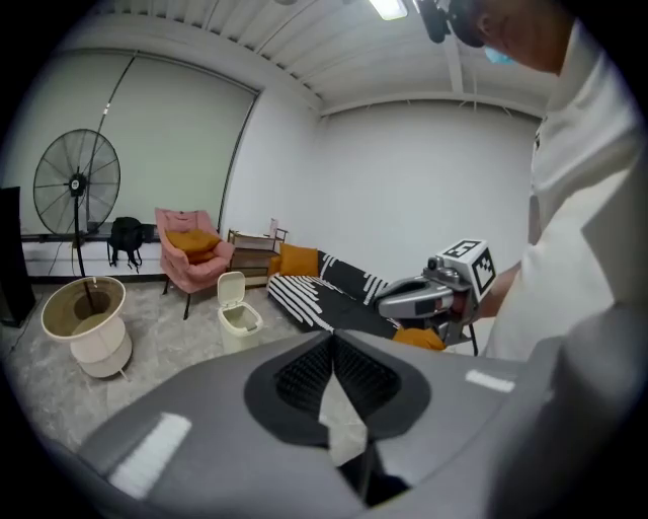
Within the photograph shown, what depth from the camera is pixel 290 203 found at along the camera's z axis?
2.178 m

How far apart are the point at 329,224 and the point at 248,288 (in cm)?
132.9

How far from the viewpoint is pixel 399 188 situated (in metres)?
1.395

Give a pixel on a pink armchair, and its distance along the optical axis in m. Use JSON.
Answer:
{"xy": [210, 272], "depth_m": 1.187}

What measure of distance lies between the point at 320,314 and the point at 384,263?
82.1 centimetres

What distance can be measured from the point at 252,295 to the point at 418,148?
2494 mm

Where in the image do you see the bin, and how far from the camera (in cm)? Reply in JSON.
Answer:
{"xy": [238, 316], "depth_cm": 96.0}

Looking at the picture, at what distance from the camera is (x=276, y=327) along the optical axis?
1348 millimetres

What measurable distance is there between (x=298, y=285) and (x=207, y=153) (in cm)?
191.9

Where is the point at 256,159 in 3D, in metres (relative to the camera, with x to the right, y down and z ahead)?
(-0.904, -1.252, 1.638)

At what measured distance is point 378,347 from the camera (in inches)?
3.07

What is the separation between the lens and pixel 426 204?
4.071 ft

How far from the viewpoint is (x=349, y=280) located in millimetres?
1660

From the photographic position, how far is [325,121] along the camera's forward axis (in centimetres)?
198.1

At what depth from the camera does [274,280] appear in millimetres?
1559

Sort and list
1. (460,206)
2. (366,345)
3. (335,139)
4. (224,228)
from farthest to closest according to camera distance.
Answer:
1. (335,139)
2. (224,228)
3. (460,206)
4. (366,345)

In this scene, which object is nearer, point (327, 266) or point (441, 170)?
point (441, 170)

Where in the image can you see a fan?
(77, 189)

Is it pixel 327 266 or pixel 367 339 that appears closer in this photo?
pixel 367 339

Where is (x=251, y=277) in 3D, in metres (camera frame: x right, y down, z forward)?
(-0.965, 0.245, 1.805)
